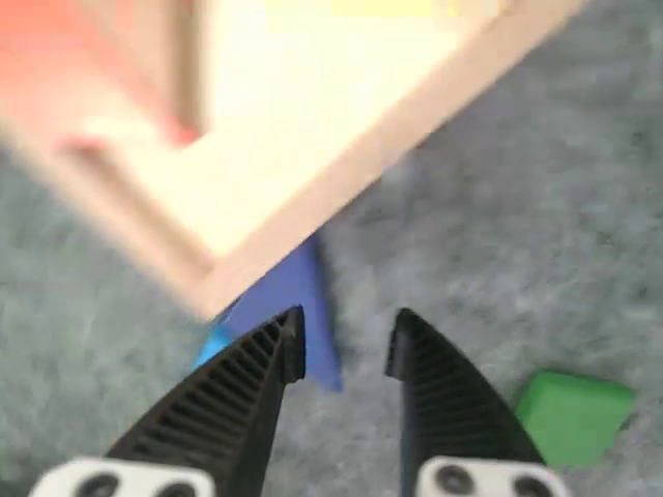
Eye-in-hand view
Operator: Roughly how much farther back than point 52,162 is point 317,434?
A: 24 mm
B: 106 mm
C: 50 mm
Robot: C
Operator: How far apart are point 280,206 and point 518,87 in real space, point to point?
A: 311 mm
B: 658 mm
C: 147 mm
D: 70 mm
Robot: D
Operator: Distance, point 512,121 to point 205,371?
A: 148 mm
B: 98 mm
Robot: B
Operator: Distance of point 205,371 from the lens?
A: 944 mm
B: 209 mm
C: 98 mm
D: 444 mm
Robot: C
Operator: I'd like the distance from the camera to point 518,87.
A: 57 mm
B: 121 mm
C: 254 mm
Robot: B
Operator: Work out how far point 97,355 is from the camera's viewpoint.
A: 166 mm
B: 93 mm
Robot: A
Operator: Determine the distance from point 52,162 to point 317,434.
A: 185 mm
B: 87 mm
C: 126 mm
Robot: C
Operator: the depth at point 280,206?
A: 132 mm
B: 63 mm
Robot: A
